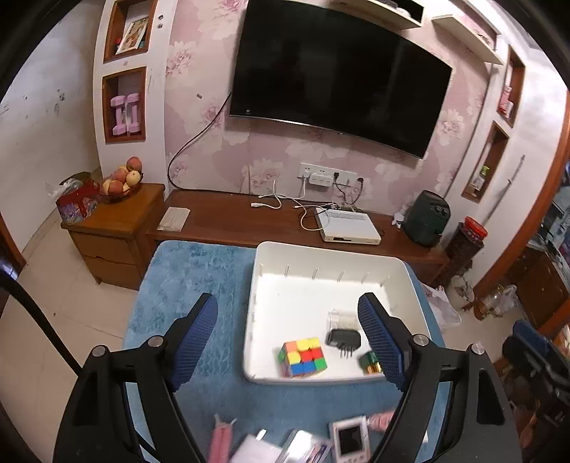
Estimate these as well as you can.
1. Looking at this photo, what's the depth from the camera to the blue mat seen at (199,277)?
About 0.404 meters
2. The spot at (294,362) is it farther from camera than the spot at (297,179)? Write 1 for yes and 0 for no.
0
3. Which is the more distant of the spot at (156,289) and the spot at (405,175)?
The spot at (405,175)
